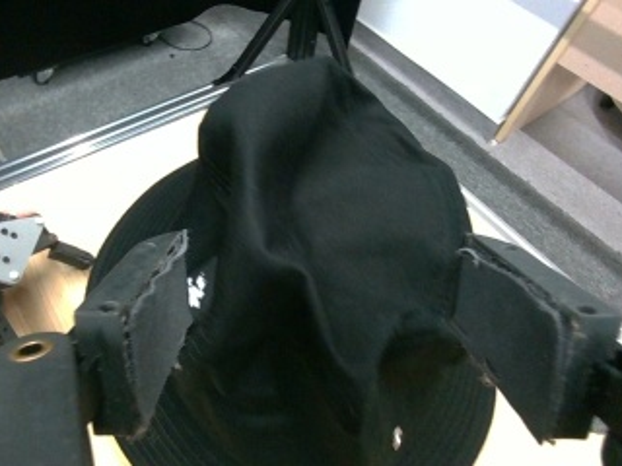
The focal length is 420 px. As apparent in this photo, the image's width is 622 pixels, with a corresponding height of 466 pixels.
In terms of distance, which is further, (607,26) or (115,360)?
(607,26)

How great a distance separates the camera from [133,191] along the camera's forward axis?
0.490 metres

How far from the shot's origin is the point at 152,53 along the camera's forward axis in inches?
63.52

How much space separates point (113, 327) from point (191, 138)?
1.697ft

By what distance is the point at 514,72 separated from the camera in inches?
53.73

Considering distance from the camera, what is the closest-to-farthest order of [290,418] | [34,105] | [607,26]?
[290,418]
[607,26]
[34,105]

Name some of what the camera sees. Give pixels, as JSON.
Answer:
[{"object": "hat", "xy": [331, 253]}]

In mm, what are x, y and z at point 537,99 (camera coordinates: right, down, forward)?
(759, -449, 1463)

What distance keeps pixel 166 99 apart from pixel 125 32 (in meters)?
0.266

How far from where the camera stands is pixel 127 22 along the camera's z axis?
1393mm

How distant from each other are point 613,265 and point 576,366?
1528 mm

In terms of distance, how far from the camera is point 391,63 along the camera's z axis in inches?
67.16

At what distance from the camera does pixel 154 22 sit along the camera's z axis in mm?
1467

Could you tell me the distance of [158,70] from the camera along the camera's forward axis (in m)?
1.563

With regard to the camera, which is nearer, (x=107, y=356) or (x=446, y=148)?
(x=107, y=356)

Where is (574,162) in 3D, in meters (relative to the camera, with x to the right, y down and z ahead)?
(0.931, -0.252, 1.551)

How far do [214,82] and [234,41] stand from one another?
0.303m

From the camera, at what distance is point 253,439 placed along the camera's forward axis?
17.2cm
